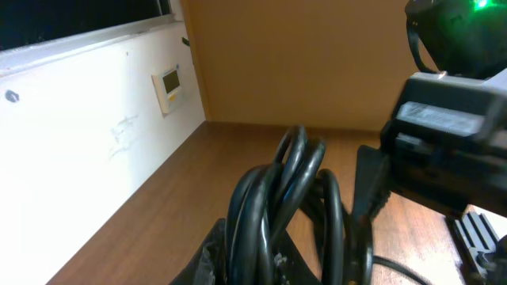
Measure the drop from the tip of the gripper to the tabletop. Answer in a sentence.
To bring its tips level with the tabletop, the hand must descend 0.373 m.
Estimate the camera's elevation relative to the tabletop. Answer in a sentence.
The lens's height over the tabletop is 0.451 m.
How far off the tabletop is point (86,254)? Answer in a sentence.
Measured up from the tabletop, point (86,254) is at 0.000 m.
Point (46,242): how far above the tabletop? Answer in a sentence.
Relative to the tabletop, the height of point (46,242) is 0.071 m.
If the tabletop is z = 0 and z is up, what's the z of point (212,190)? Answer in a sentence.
Point (212,190) is 0.000 m above the tabletop.
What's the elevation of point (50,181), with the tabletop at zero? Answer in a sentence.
Measured up from the tabletop, point (50,181) is at 0.171 m.
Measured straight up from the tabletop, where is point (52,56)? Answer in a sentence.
Point (52,56) is 0.373 m above the tabletop.
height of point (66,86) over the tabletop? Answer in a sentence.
Point (66,86) is 0.317 m above the tabletop.
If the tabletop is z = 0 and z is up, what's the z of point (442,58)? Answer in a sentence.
Point (442,58) is 0.395 m above the tabletop.
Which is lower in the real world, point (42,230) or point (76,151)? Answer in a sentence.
Of point (42,230) and point (76,151), point (42,230) is lower.
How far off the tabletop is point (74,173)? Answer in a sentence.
Relative to the tabletop, the height of point (74,173) is 0.154 m.
